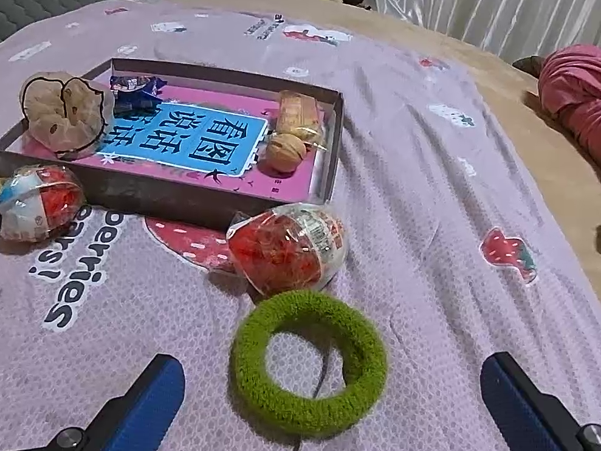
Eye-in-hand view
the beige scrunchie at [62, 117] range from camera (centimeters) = 25.2
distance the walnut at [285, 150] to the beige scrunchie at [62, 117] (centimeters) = 21.1
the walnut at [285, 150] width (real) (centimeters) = 3.2
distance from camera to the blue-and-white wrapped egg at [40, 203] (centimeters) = 18.5
